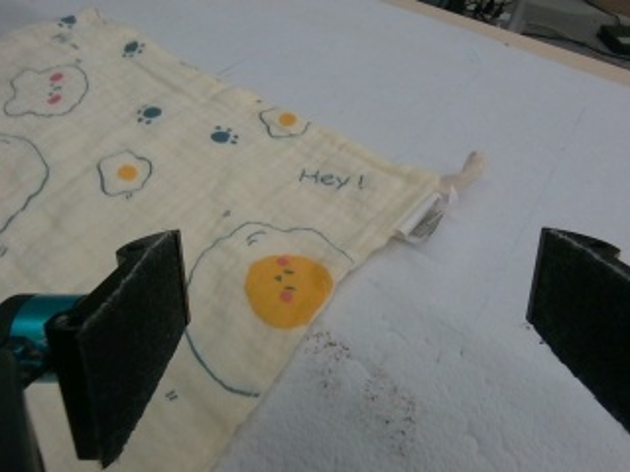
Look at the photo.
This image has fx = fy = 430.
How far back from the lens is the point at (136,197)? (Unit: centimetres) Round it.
20 centimetres
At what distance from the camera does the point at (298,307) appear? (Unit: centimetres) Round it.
17 centimetres
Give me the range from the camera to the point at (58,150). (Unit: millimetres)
222 millimetres
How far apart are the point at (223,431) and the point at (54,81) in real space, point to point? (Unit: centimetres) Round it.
24 centimetres
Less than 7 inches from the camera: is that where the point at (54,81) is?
nope
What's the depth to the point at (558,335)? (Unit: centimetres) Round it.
9 centimetres
